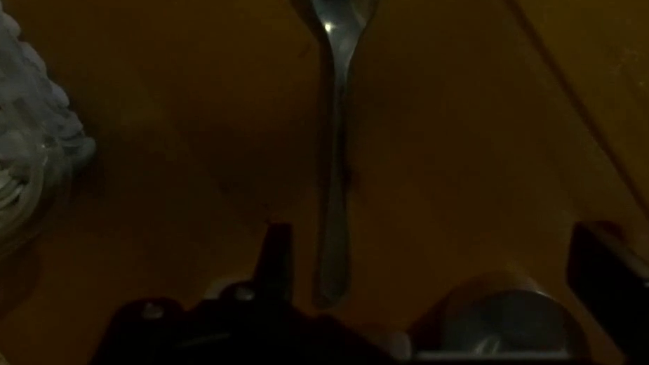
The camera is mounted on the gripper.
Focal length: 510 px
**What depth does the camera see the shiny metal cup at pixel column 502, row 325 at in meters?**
Around 0.212 meters.

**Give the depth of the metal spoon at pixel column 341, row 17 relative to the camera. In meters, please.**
Around 0.217 meters.

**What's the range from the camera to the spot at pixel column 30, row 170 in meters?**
Around 0.222 meters.

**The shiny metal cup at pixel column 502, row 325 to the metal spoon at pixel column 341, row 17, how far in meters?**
Around 0.145 meters.

